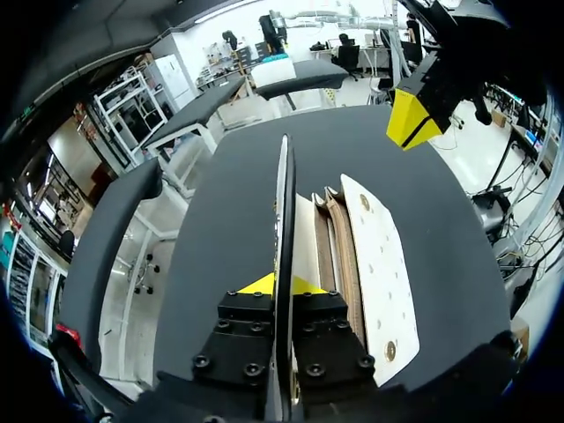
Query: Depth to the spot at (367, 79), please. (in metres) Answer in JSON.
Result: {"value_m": 3.198}
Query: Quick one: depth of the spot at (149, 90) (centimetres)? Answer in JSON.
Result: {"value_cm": 254.9}
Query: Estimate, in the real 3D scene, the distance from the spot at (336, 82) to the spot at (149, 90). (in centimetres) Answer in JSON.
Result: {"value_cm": 381.0}
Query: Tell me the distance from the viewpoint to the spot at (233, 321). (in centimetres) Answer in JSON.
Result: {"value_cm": 7.4}
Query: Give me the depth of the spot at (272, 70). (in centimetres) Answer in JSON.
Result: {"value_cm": 116.2}
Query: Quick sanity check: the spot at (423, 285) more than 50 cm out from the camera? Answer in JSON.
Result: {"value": false}
